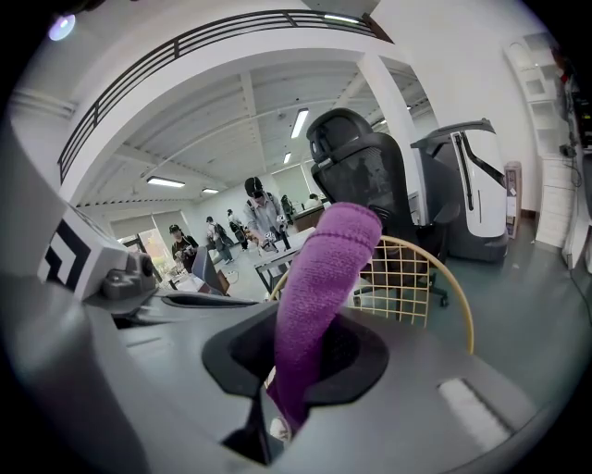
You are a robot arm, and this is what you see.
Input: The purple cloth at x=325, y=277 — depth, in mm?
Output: approximately 65 mm
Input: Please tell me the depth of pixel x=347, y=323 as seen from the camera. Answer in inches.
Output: approximately 2.5 in
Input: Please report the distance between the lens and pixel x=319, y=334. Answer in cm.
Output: approximately 6.6 cm
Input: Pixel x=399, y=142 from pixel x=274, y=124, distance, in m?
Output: approximately 2.535 m
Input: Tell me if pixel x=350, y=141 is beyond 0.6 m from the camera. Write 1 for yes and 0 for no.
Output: 0
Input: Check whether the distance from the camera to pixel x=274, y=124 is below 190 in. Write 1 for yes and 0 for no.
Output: 1
